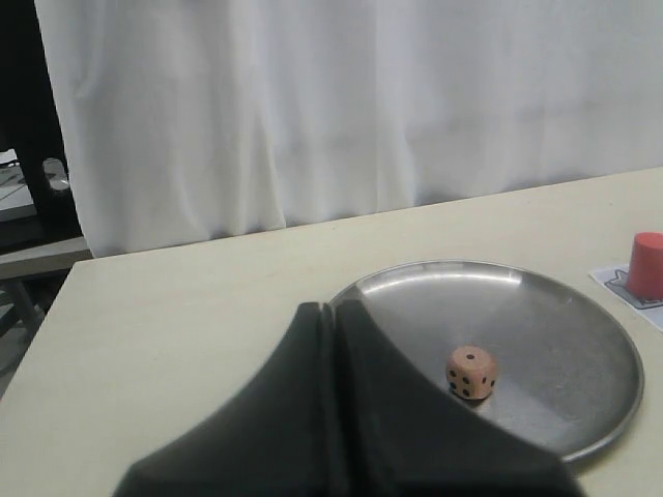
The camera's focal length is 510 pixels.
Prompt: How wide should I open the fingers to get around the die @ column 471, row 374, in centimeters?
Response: Maybe 3.4 cm.

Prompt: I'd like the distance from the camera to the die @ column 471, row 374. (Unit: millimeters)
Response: I'd say 363 mm.

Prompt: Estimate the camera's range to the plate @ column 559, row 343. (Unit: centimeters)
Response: Around 42.2 cm.

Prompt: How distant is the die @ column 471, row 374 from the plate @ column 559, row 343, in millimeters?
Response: Straight line: 107 mm.

